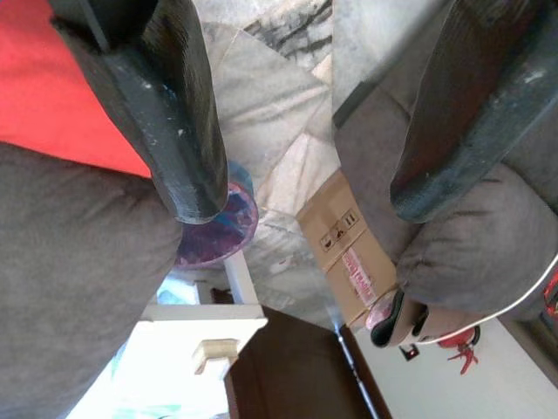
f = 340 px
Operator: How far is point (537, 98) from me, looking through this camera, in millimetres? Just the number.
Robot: 54
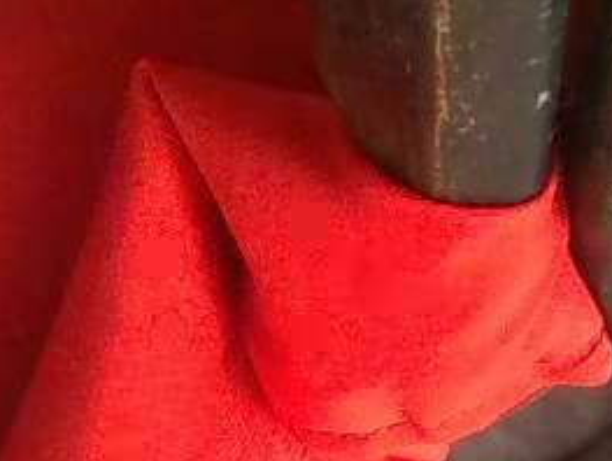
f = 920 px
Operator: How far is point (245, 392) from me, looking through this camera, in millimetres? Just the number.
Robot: 85
